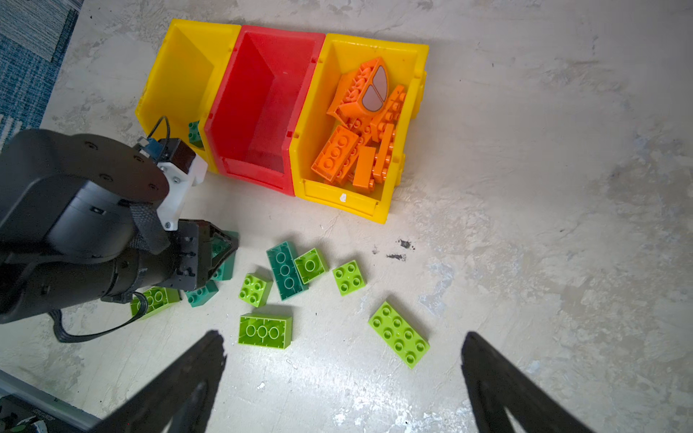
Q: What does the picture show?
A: A robot arm reaches among green and teal toy bricks on a grey surface, near yellow and red bins, one of them holding orange bricks.
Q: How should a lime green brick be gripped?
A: By its two opposite sides
Q: In this image, which is closer: the point at (x=287, y=270) or the red bin at (x=262, y=93)? Use a full sentence.
A: Out of the point at (x=287, y=270) and the red bin at (x=262, y=93), closest to the camera is the point at (x=287, y=270).
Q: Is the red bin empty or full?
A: Empty
